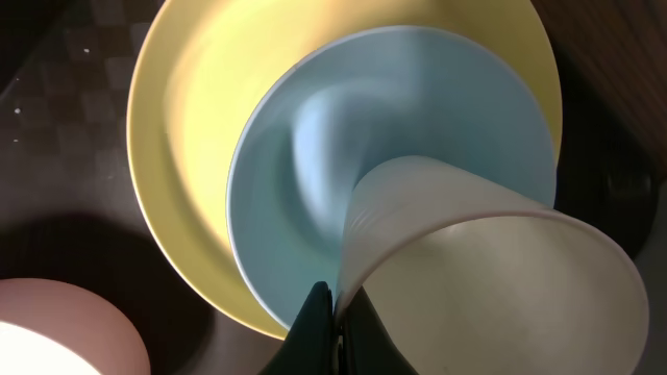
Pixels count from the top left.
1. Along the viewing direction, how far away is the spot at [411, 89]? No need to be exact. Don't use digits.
thirteen centimetres
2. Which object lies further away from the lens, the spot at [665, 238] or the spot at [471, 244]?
the spot at [665, 238]
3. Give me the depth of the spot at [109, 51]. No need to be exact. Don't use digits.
fourteen centimetres
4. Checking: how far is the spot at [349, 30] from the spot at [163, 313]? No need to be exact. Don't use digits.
sixteen centimetres
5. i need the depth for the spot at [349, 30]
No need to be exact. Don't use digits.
fifteen centimetres
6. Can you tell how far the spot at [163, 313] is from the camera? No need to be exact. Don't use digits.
seventeen centimetres
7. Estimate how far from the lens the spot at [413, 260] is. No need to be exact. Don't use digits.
fourteen centimetres
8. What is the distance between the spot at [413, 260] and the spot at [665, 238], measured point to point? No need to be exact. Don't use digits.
fifteen centimetres
